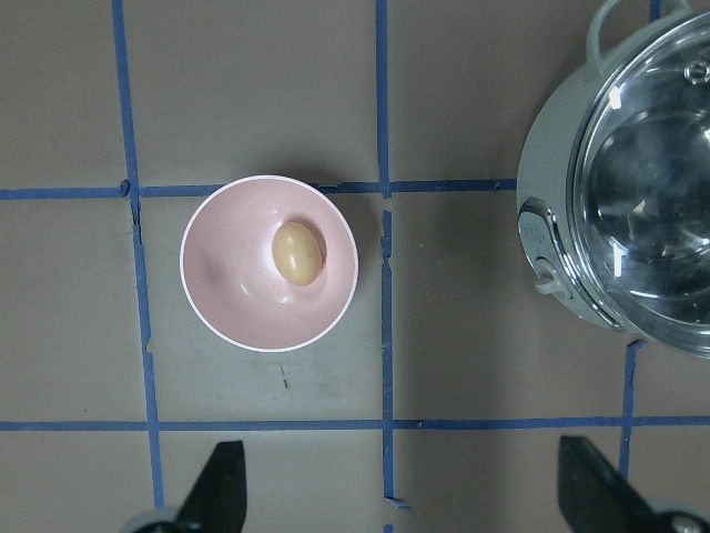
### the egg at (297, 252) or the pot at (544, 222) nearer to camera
The nearer one is the pot.

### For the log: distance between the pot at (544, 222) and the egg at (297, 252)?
They're about 20.8 centimetres apart.

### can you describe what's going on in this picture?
a pink bowl with a small tan, egg-shaped object in it sits on a grey-brown surface marked into a grid with blue tape. at the right is a pale green pot with a clear lid, partly cut off by the edge of the photo. two dark gripper fingertips poke in along the bottom.

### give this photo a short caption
pink bowl and lidded pot on a blue-taped grid

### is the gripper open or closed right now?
open

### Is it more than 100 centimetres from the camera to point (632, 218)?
nope

